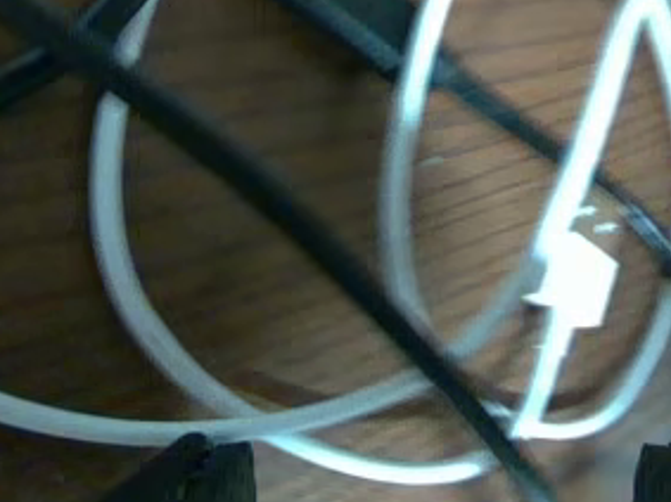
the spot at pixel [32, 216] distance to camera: 9.8 cm
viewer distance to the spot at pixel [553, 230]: 13.8 cm
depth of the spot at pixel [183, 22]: 10.6 cm
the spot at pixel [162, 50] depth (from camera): 10.5 cm
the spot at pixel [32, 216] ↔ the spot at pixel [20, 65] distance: 1.8 cm
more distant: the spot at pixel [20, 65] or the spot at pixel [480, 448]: the spot at pixel [480, 448]
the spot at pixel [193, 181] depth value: 10.8 cm
